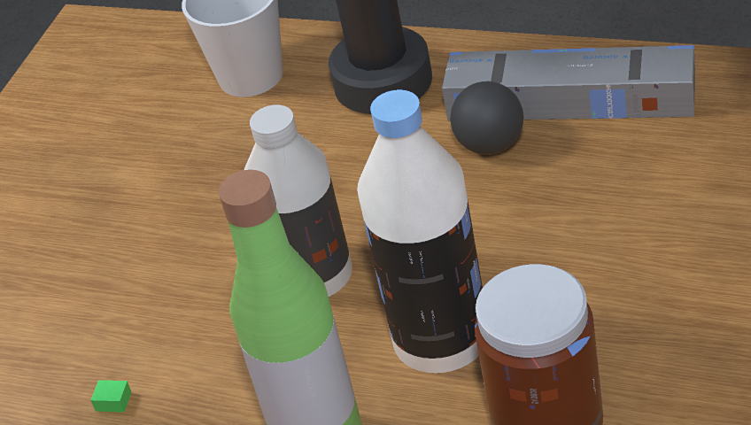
(1) Estimate how far the cup at 239,43 lies from the bottle at 420,239 in the physical scene. Measure in m.
Solution: 0.36
(2) Say the depth of point 480,55. Measure in m.
Solution: 1.27
(3) Please compare the jar at 538,349 and the cup at 239,43 and say which is nearer to the camera.
Solution: jar
